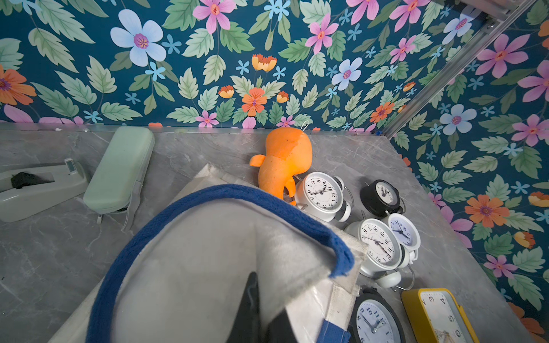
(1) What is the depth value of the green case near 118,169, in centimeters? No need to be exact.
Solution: Depth: 35 cm.
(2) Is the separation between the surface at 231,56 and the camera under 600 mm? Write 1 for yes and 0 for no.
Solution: 1
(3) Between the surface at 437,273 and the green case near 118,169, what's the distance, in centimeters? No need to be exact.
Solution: I'd say 74 cm.
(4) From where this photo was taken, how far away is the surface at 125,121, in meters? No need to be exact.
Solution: Looks like 0.47 m.
